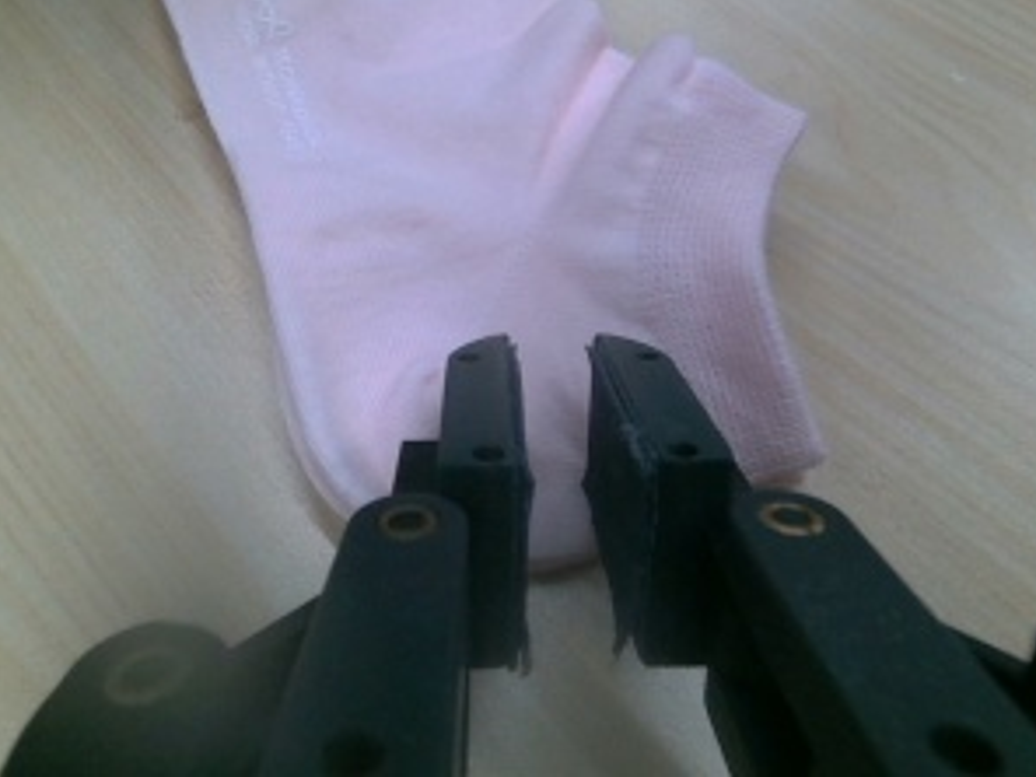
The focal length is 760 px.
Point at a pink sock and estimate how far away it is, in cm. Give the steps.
Location: (505, 183)
Opposite edges: (269, 278), (799, 122)
Size in pixels = √((799 - 269)² + (278 - 122)²) = 552 px
Real size ≈ 9.4 cm
Depth = focal length · real size / size in pixels = 760 · 9.4 / 552 = 12.9 cm
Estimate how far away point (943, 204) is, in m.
0.144
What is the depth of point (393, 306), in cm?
11.5
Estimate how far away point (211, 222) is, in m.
0.137
